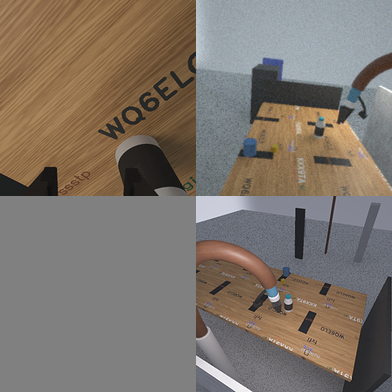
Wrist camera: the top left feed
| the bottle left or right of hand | Right. |
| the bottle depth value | 20 cm. |
